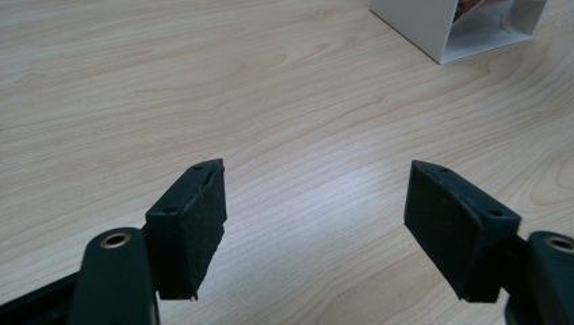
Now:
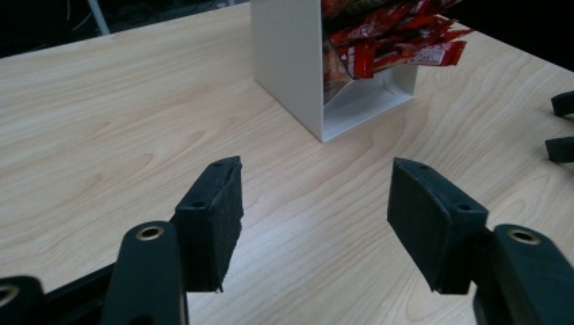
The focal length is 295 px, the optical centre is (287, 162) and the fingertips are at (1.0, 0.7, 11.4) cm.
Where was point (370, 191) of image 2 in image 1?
[487, 107]
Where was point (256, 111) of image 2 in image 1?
[374, 34]
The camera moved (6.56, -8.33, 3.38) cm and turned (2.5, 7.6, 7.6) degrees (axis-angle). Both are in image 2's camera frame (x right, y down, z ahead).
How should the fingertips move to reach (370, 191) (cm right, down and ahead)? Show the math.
Match in image 1: (487, 107)
Lens distortion: small
Corrected for the turn = (487, 107) rotated by (-2.5, -7.6, -7.6) degrees = (426, 102)
Parallax in y = 102 - 191 = -89 px
Pixels from centre = 102 - 162 = -60 px
Depth = (focal length * move down - pixels from centre * move ahead) / parallax = (295 * (-8.33) - (-60) * 3.38) / (-89) = (-2457.35 - (-202.8)) / (-89) = -2254.55 / (-89) = 25.3 cm
Right of the camera = (x - centre x) * depth / focal length = (370 - 287) * 25.3 / 295 = 7.1 cm
Down from the camera = (y - centre y) * depth / focal length = (191 - 162) * 25.3 / 295 = 2.5 cm
From the fingertips = (right, down, depth) - fingertips = (7.1, 2.5, 25.3) - (1.0, 0.7, 11.4) = (6.1, 1.8, 13.9) cm
Would closing now pinch that exact spot? no
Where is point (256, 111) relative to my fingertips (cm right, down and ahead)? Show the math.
Match in image 1: (374, 34)
Lens distortion: small
Corrected for the turn = (374, 34) rotated by (-2.5, -7.6, -7.6) degrees = (316, 45)
Parallax in y = 45 - 111 = -66 px
Pixels from centre = 45 - 162 = -117 px
Depth = (focal length * move down - pixels from centre * move ahead) / parallax = (295 * (-8.33) - (-117) * 3.38) / (-66) = (-2457.35 - (-395.46)) / (-66) = -2061.89 / (-66) = 31.2 cm
Right of the camera = (x - centre x) * depth / focal length = (256 - 287) * 31.2 / 295 = -3.3 cm
Down from the camera = (y - centre y) * depth / focal length = (111 - 162) * 31.2 / 295 = -5.4 cm
From the fingertips = (right, down, depth) - fingertips = (-3.3, -5.4, 31.2) - (1.0, 0.7, 11.4) = (-4.3, -6.1, 19.8) cm
Would closing now pinch that exact spot? no
